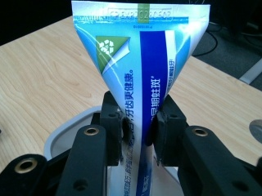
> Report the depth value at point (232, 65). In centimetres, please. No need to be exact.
Approx. 136 cm
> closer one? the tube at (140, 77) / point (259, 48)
The tube at (140, 77)
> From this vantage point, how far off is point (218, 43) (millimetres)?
Approx. 1538 mm
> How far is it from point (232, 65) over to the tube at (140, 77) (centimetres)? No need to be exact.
Approx. 150 cm
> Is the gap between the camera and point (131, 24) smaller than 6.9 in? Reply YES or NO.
YES
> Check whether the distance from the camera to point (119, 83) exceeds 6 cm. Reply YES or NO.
YES
